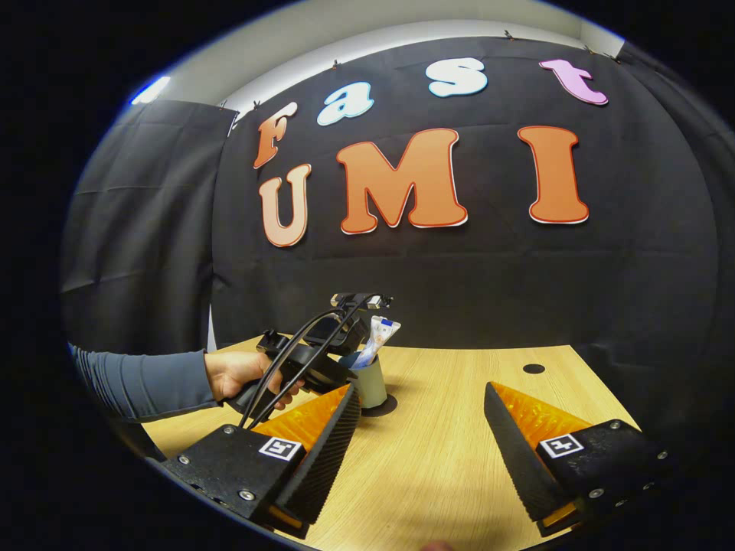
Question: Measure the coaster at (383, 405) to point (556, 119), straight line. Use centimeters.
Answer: It's about 84.8 cm.

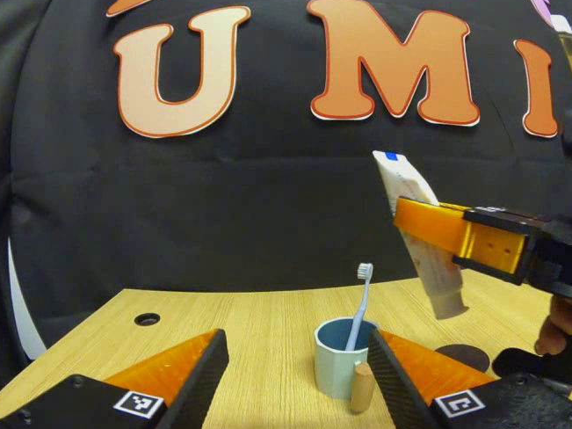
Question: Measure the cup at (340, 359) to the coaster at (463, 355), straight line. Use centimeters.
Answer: It's about 20.1 cm.

